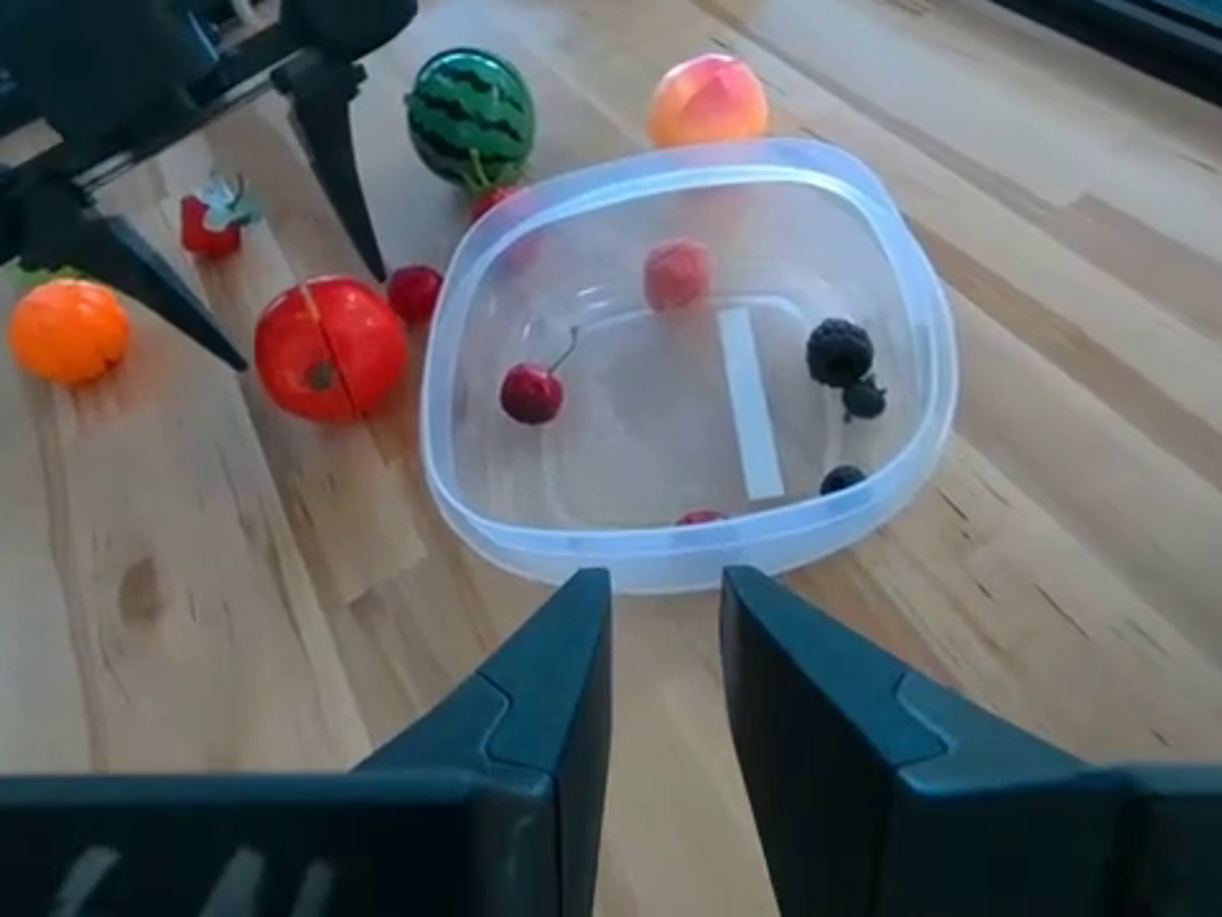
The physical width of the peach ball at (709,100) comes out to 5 cm.
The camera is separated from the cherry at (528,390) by 32 cm.
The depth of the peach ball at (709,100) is 36 cm.
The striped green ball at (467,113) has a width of 6 cm.
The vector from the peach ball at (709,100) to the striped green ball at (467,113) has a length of 11 cm.
